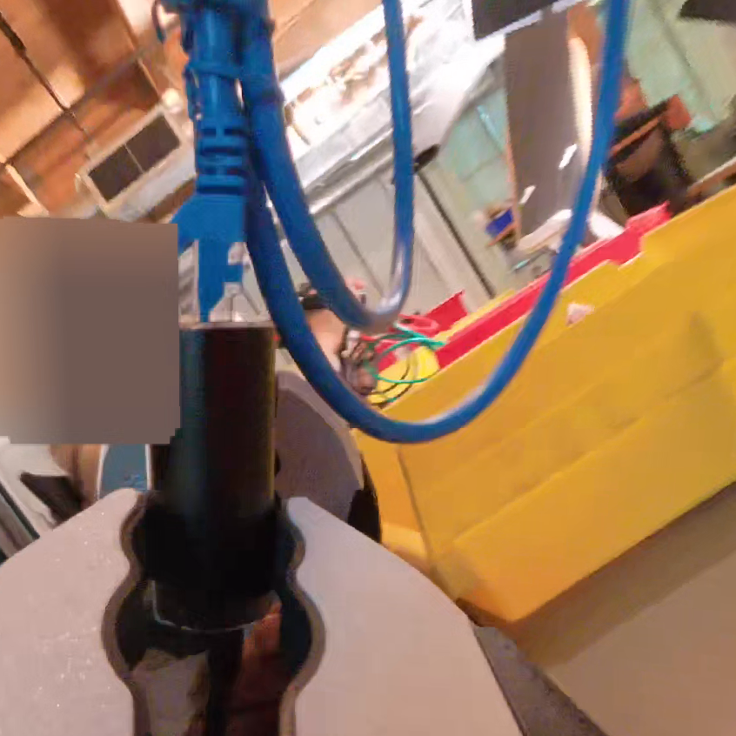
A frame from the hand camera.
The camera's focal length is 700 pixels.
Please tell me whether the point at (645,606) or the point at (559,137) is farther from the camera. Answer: the point at (559,137)
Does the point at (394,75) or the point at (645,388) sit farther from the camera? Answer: the point at (645,388)
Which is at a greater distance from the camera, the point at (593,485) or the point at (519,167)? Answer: the point at (519,167)
